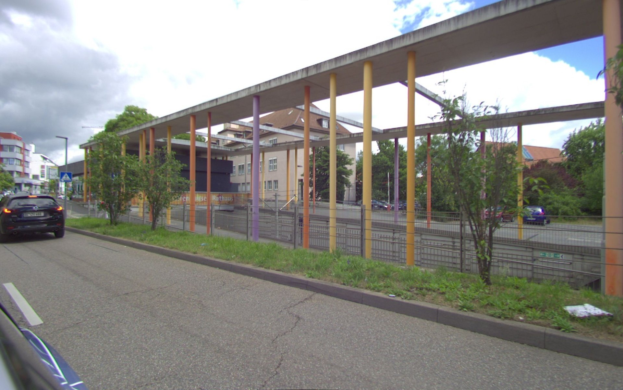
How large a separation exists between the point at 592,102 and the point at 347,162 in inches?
1029

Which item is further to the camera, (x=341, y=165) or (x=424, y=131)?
(x=341, y=165)

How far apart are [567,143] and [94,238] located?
49.9m

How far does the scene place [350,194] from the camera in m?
57.5

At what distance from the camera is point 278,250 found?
578 inches

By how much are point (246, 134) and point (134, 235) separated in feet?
177

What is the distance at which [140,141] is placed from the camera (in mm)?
27507

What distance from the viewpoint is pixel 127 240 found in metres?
10.4

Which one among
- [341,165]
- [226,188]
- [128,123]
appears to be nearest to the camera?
[226,188]

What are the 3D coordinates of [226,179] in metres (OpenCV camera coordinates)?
(-9.08, -1.53, 36.61)

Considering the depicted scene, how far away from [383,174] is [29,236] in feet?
165

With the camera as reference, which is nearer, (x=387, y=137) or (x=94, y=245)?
(x=94, y=245)

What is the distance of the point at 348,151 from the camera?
2257 inches

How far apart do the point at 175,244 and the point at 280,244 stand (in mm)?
7214

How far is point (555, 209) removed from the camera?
29.4 metres

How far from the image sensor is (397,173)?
53212 mm

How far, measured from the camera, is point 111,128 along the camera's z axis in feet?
198

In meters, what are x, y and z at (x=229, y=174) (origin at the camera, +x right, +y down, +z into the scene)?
(-8.66, -2.18, 36.57)

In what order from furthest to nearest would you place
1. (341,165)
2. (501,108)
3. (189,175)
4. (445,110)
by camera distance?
(341,165) > (189,175) > (445,110) > (501,108)

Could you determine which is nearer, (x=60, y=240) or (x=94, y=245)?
(x=94, y=245)

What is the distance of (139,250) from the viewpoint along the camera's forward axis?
924 centimetres

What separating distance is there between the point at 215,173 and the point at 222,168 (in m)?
1.07

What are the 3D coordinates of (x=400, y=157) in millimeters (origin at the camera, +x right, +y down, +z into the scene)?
(16394, -6188, 56559)
